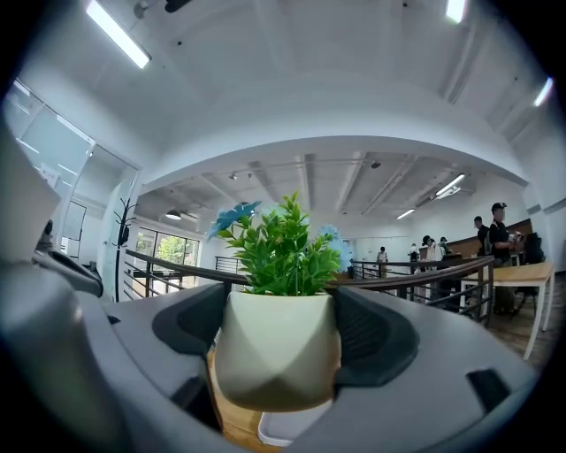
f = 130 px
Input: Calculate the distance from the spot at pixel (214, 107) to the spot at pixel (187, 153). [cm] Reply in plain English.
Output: The vector from the spot at pixel (214, 107) to the spot at pixel (187, 153) has a length of 111.8 cm.
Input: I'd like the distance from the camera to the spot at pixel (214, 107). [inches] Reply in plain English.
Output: The camera sees the spot at pixel (214, 107) at a depth of 72.7 in.
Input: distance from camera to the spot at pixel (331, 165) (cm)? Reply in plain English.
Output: Relative to the camera, the spot at pixel (331, 165) sits at a depth of 383.1 cm.
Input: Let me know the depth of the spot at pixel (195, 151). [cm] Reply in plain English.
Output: The camera is separated from the spot at pixel (195, 151) by 156.4 cm.
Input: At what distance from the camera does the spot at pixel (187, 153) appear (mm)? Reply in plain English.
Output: Along the camera's viewing axis, the spot at pixel (187, 153) is 1620 mm out.
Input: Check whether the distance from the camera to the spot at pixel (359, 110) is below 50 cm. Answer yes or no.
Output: No
